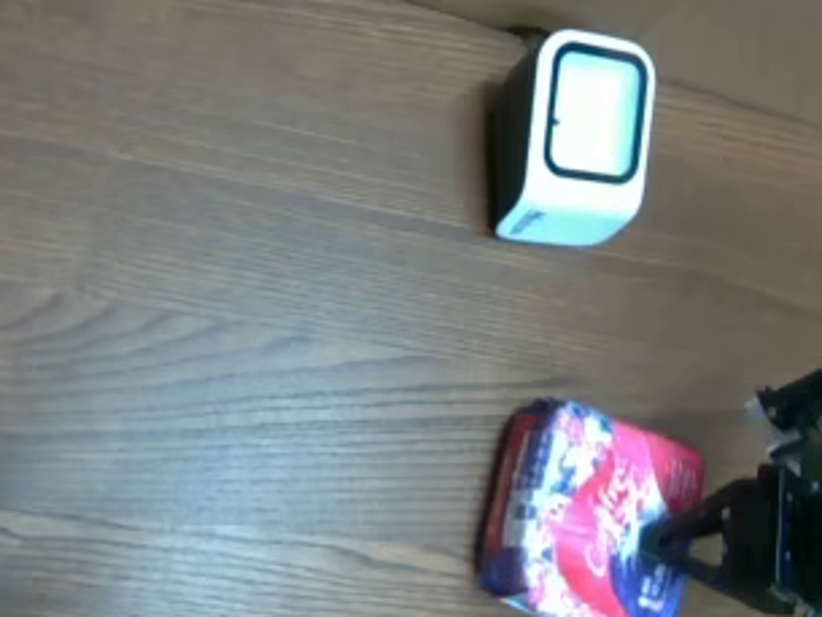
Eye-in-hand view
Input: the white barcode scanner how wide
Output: About 0.104 m.
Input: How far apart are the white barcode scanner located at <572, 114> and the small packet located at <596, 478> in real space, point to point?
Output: About 0.228 m.
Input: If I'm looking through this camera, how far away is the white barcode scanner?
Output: About 0.554 m.
